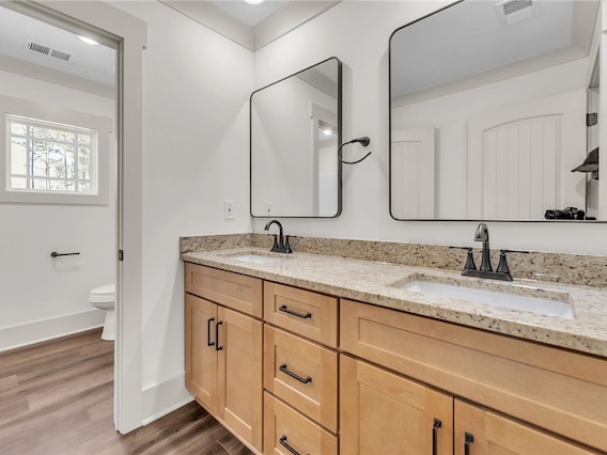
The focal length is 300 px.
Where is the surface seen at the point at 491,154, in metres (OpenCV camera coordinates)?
(0.76, -0.30, 1.24)

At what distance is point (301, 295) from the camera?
3.64ft

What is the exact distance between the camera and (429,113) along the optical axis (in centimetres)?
140

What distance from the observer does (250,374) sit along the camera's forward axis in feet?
4.28

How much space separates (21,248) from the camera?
2443 mm

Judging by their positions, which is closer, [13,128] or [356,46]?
[356,46]

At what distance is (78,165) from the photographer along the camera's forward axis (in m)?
2.87

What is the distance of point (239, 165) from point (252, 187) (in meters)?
0.18

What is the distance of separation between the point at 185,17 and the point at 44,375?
8.33 feet

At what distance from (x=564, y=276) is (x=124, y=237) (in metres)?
1.90

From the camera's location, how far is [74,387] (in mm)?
1868

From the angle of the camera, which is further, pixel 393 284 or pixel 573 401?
pixel 393 284

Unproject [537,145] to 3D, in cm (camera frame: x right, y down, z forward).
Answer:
(86, -30, 114)

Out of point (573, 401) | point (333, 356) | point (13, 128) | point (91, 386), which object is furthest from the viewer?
point (13, 128)

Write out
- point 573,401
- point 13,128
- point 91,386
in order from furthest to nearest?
1. point 13,128
2. point 91,386
3. point 573,401

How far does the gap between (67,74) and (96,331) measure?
7.96ft

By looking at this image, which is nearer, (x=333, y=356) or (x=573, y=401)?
(x=573, y=401)

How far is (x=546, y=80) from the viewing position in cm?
112

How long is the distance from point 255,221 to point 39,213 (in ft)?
6.64

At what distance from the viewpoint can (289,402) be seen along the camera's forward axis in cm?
115

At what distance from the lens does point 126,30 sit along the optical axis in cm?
150

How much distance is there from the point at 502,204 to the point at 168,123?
172cm

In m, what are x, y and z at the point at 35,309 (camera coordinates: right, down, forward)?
(-2.34, 0.71, 2.52)
